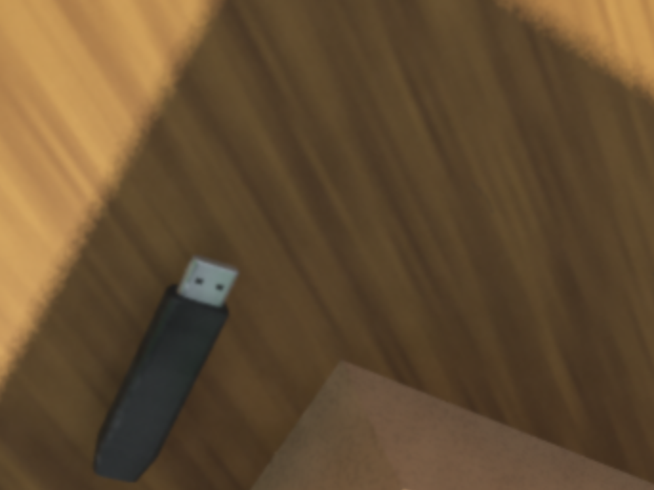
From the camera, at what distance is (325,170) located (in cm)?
16.0

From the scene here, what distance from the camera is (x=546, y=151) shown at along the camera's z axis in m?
0.170

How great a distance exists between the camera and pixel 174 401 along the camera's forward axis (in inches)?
6.57

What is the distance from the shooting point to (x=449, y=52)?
156 millimetres

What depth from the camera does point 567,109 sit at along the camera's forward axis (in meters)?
0.167

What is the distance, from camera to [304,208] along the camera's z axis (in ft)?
0.533

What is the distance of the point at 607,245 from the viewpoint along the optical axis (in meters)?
0.183

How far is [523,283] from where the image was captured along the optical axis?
0.182m

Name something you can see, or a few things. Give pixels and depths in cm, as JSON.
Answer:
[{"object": "plug", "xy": [164, 370], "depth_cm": 16.3}]
